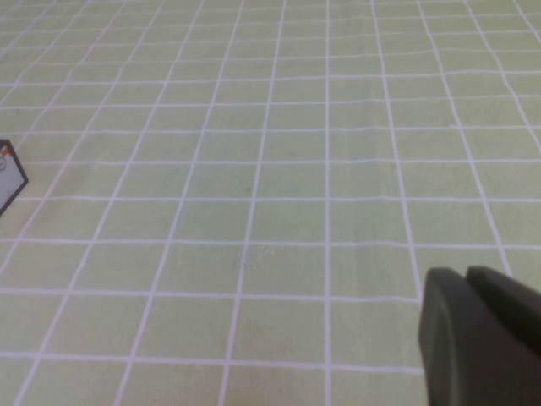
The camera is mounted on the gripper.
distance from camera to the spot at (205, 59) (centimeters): 52
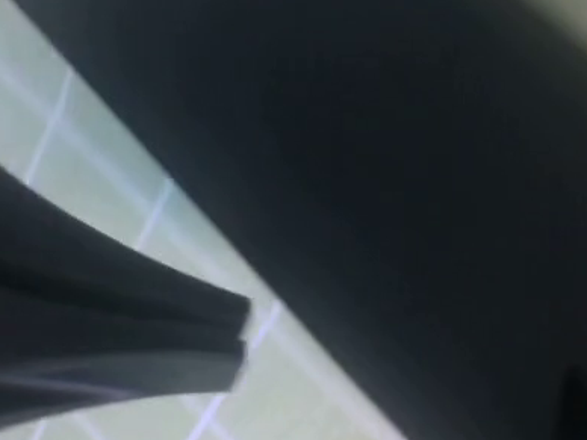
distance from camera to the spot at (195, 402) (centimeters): 26
